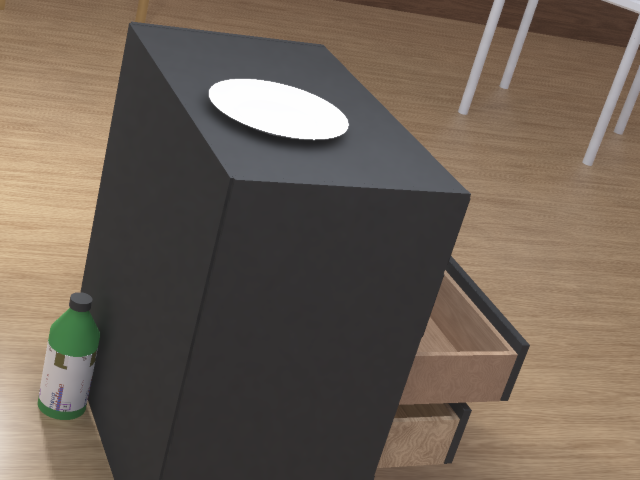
The distance between the lens and the plate at <278, 109> is one hundred thirty-eight centimetres.
Of the point at <623, 175> and the point at <119, 410>, the more distant from the viewpoint is the point at <623, 175>.
In camera coordinates, the bottle at <69, 361> has a depth of one hundred fifty-seven centimetres.
